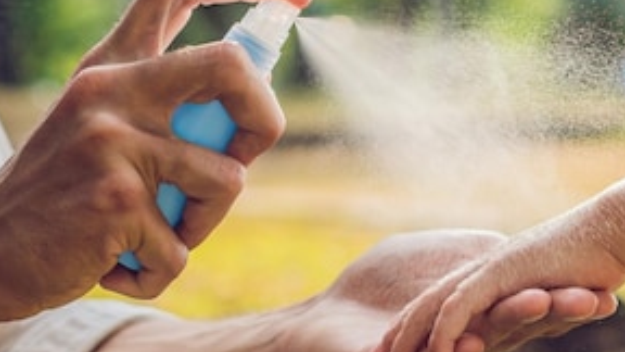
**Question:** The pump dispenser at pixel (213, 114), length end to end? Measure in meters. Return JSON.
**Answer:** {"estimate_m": 0.120}

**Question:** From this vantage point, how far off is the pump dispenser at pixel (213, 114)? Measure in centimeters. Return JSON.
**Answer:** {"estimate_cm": 116.0}

